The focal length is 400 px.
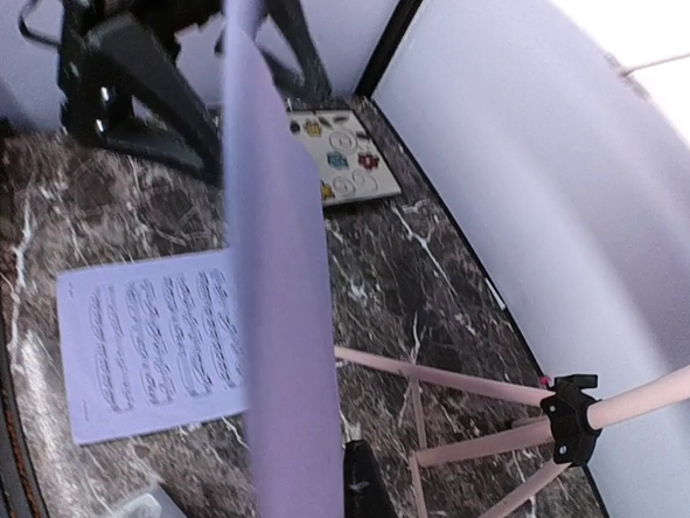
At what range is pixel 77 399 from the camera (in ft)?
1.14

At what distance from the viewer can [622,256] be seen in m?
0.47

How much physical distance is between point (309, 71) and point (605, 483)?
0.76 m

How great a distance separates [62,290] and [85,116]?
358 mm

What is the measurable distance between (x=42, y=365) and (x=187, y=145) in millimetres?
383

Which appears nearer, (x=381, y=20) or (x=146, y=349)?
(x=146, y=349)

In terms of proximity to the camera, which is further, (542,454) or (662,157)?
(542,454)

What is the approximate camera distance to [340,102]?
77.0 cm

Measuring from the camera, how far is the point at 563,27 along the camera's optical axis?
1.477 ft

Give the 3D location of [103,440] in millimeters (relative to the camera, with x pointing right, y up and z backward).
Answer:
(-251, -190, -336)

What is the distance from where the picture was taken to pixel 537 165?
555mm

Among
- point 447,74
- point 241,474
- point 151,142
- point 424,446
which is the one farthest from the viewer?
point 447,74

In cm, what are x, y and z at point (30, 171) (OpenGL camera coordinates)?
(-45.6, 12.6, -44.7)

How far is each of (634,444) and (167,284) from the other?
0.73 meters

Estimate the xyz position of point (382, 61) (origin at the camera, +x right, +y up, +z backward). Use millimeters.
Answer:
(79, 413, -767)

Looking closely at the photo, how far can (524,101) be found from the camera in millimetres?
544

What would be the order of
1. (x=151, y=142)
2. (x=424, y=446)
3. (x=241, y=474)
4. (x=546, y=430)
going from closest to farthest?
1. (x=151, y=142)
2. (x=546, y=430)
3. (x=241, y=474)
4. (x=424, y=446)

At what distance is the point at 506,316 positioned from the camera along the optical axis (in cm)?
63.3

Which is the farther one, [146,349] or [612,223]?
[612,223]

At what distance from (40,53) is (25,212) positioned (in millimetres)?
245

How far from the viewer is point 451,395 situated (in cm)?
52.4

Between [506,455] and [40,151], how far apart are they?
0.83 m

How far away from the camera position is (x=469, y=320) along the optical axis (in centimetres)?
60.2
